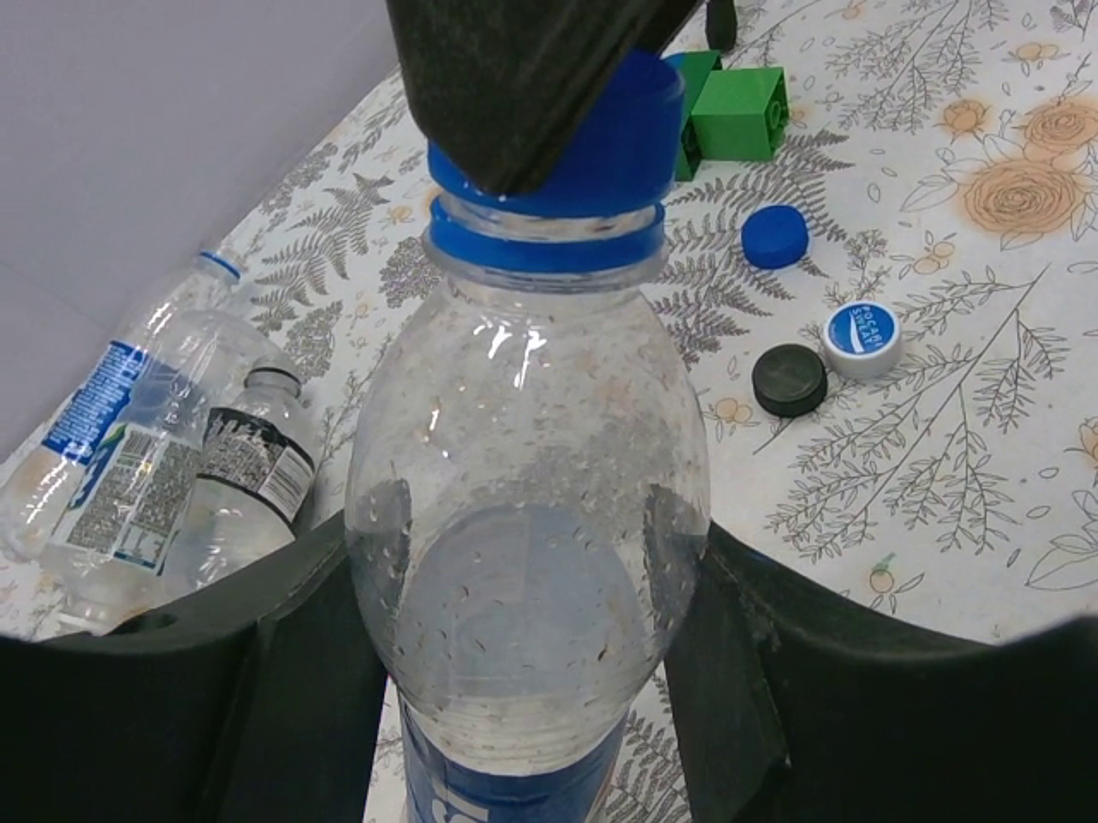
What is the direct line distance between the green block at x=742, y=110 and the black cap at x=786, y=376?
Somewhere around 144mm.
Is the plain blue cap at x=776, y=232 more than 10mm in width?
yep
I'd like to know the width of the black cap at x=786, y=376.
Best guess: 29mm.
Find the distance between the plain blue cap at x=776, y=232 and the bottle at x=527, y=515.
My estimate is 273mm.
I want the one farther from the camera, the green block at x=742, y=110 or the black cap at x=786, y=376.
The green block, it's more distant.
